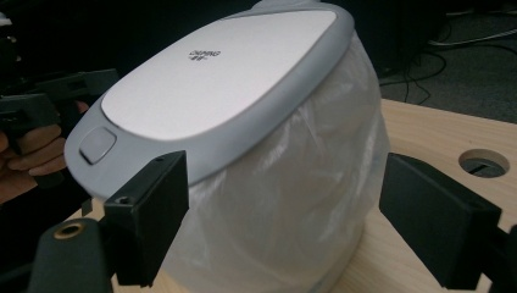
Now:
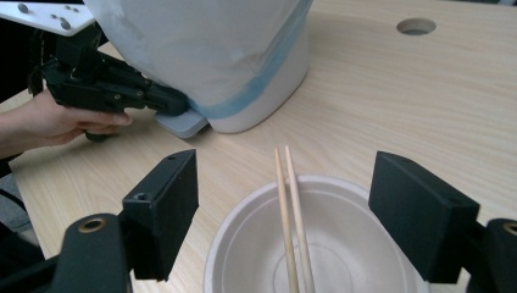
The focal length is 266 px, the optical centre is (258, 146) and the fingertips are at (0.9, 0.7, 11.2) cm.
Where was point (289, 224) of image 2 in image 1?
out of view
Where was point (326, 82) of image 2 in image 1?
[385, 243]
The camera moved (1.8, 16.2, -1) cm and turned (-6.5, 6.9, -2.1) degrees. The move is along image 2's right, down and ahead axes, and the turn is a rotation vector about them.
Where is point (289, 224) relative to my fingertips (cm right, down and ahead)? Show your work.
Match in image 1: out of view, so can't triangulate
Depth ≈ 18.2 cm
Right of the camera = (x − centre x) × depth / focal length = (289 − 258) × 18.2 / 266 = 2.1 cm
Down from the camera = (y − centre y) × depth / focal length = (224 − 146) × 18.2 / 266 = 5.3 cm
From the fingertips = (right, down, depth) − fingertips = (2.1, 5.3, 18.2) − (0.9, 0.7, 11.2) = (1.2, 4.6, 7.0) cm
If I closed now, would that point be between the fingertips? no
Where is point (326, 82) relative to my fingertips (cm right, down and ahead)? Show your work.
Match in image 1: (385, 243)
Lens distortion: small
Without the rotation = (385, 243) rotated by (6.5, -6.9, 2.1) degrees = (341, 210)
Shift in y = 210 − 82 = 128 px
Pixels from centre = 210 − 146 = 64 px
Depth = (focal length × move down − pixels from centre × move ahead) / shift = (266 × 16.2 − 64 × (-1)) / 128 = (4309.2 − (-64)) / 128 = 4373.2 / 128 = 34.2 cm
Right of the camera = (x − centre x) × depth / focal length = (326 − 258) × 34.2 / 266 = 8.7 cm
Down from the camera = (y − centre y) × depth / focal length = (82 − 146) × 34.2 / 266 = -8.2 cm
From the fingertips = (right, down, depth) − fingertips = (8.7, -8.2, 34.2) − (0.9, 0.7, 11.2) = (7.8, -8.9, 23.0) cm
If I closed now, would that point be between the fingertips? no
